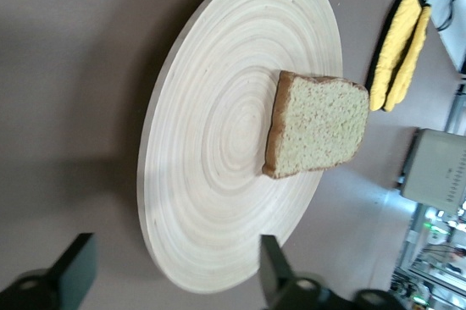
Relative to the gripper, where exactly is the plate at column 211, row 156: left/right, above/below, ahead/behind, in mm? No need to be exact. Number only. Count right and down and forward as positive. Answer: [+23, -29, +148]
